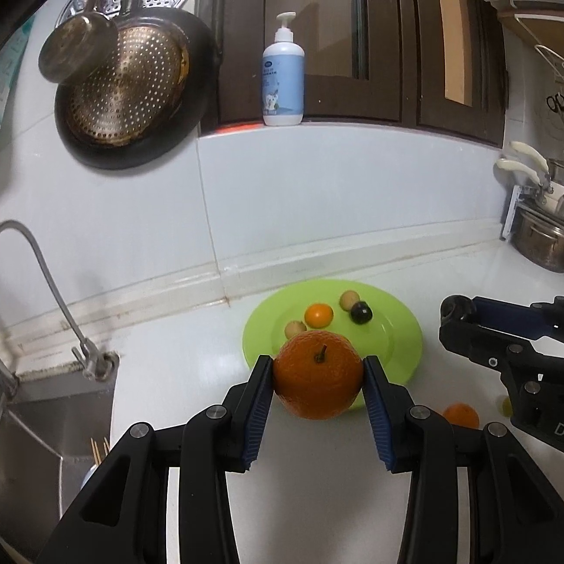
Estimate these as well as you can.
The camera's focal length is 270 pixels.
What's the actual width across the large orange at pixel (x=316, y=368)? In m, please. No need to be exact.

0.04

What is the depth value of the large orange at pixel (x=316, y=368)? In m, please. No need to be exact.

0.10

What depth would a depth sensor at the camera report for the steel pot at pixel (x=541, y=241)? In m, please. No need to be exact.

0.47

